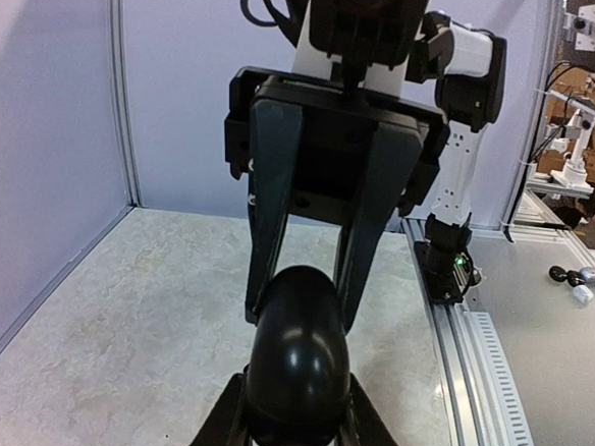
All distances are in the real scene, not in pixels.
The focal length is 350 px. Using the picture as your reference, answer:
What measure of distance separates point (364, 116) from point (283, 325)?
89 mm

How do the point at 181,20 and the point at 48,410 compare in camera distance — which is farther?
the point at 181,20

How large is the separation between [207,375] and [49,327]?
0.31 m

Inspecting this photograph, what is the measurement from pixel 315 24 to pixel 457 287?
61.9 cm

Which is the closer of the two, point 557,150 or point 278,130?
point 278,130

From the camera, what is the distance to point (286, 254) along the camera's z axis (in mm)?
719

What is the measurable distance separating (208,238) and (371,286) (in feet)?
1.20

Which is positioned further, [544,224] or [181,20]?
[544,224]

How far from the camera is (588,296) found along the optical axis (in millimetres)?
567

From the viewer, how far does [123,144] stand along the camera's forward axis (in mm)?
826

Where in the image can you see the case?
[296,357]

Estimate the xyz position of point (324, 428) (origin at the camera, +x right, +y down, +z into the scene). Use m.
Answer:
(0.006, 0.047, 0.070)

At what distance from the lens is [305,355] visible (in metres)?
0.07

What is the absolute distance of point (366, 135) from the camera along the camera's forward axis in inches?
5.42

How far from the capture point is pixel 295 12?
0.572ft

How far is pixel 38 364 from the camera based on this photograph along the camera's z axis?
41.2 centimetres

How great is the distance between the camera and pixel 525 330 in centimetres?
52.7

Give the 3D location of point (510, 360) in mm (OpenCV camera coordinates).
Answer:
(353, 231, 471)
